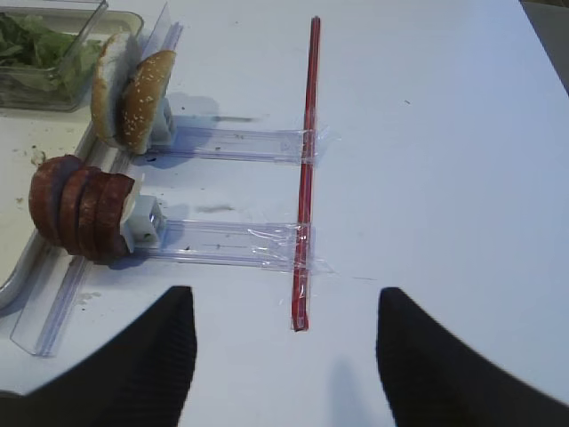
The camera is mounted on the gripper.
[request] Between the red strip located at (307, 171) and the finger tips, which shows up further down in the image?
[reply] the finger tips
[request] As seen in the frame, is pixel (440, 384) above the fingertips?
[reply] no
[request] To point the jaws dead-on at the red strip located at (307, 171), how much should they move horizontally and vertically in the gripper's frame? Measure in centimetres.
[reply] 2.0 to the right and 4.4 down
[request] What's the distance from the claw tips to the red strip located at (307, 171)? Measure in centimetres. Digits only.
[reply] 27.4
